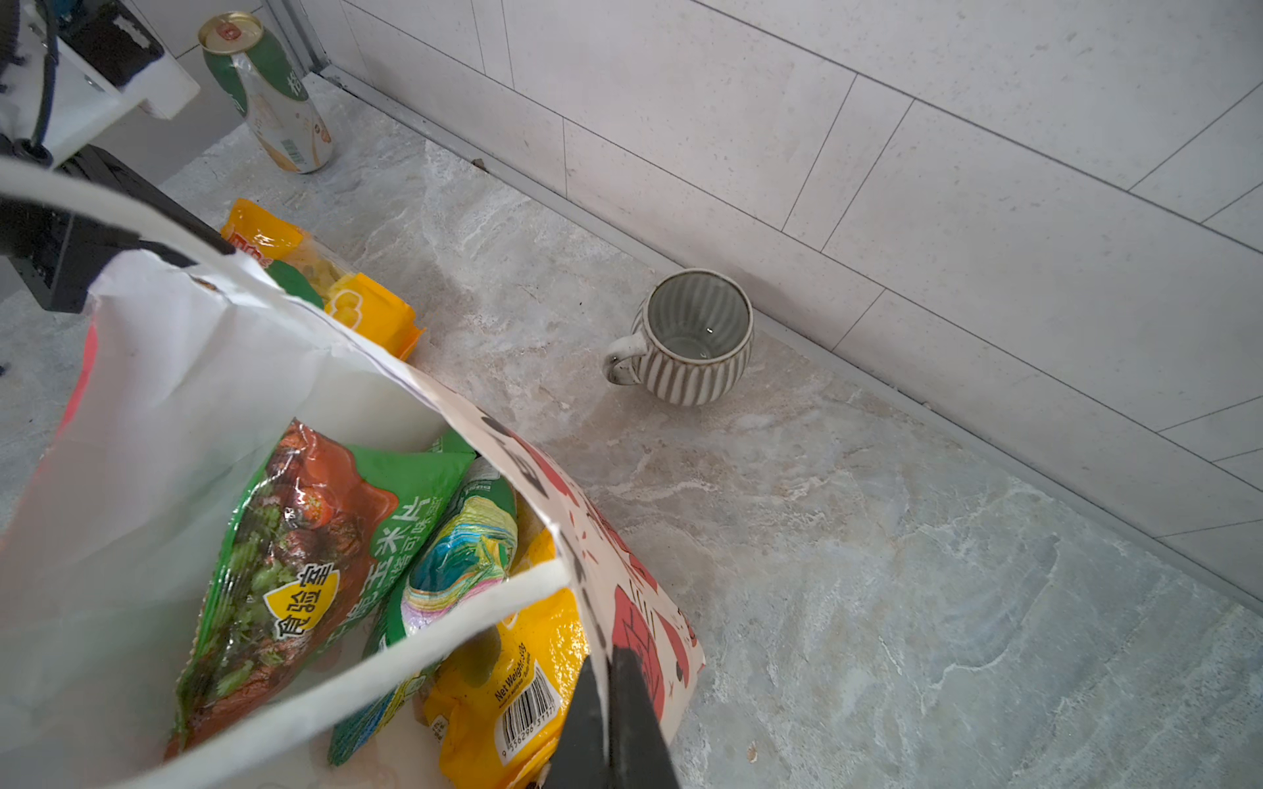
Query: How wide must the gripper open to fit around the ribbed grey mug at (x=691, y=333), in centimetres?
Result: around 9.2 centimetres
